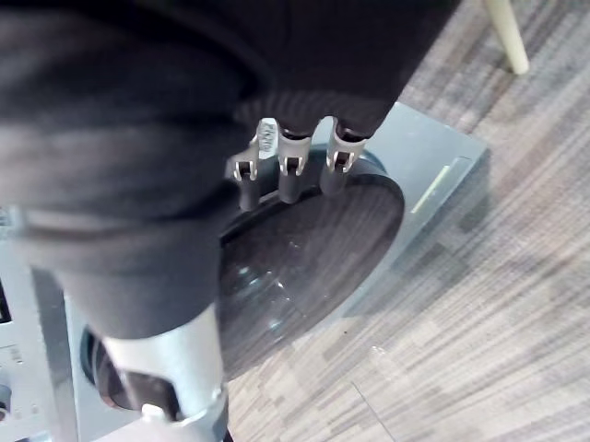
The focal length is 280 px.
In camera coordinates, pixel (289,145) has a depth of 5 inches.
The distance between the lens and pixel (453,377) is 26 inches.
From where the picture was taken, pixel (260,391) is about 53 inches away.
The vector from pixel (241,352) to pixel (487,122) has a length of 24 inches.
The range from the camera to pixel (489,59) is 20 inches.
The range from the camera to pixel (241,352) is 15 inches.
